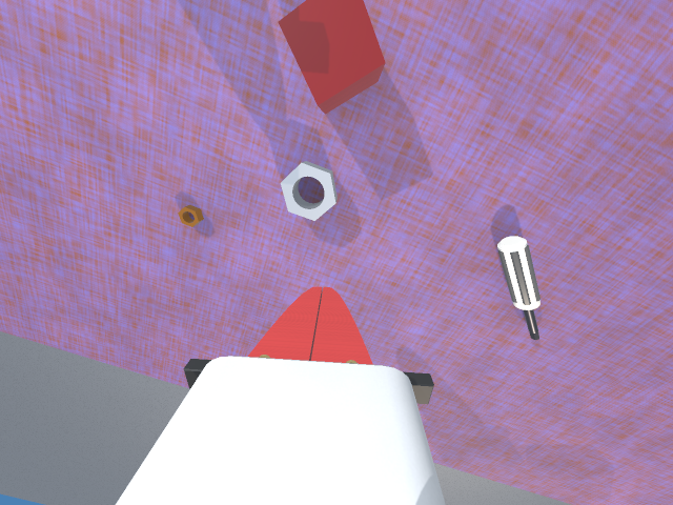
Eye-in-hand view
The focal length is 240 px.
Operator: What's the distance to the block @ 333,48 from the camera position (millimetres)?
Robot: about 125 millimetres
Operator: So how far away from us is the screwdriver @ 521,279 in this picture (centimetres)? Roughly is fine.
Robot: about 20 centimetres
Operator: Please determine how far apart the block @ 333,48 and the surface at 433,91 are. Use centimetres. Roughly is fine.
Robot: about 8 centimetres
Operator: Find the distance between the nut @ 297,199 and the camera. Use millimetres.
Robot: about 188 millimetres
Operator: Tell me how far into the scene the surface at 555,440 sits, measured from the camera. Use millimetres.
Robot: about 316 millimetres
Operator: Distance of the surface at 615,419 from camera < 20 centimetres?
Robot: no
